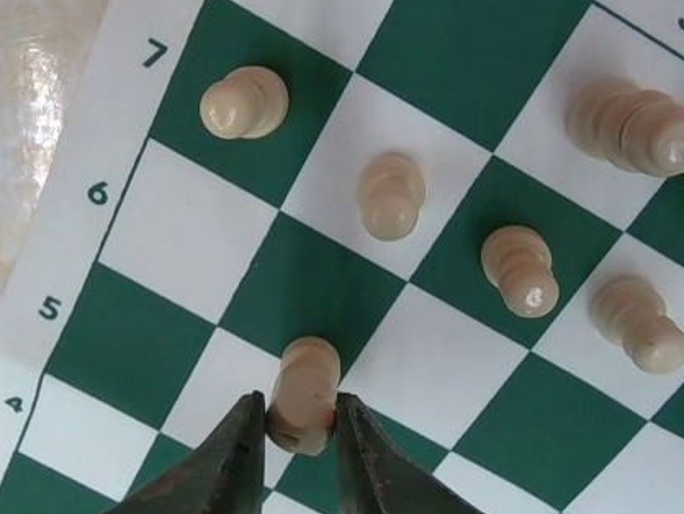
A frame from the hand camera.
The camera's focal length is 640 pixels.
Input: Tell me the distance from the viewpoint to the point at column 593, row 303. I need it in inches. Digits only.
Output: 6
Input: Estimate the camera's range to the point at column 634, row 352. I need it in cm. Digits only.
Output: 14
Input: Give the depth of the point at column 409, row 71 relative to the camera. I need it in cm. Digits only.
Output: 15
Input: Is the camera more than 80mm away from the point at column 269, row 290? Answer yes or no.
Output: Yes
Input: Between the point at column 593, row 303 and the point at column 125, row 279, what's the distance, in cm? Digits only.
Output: 12
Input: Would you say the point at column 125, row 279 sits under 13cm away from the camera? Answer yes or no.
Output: No
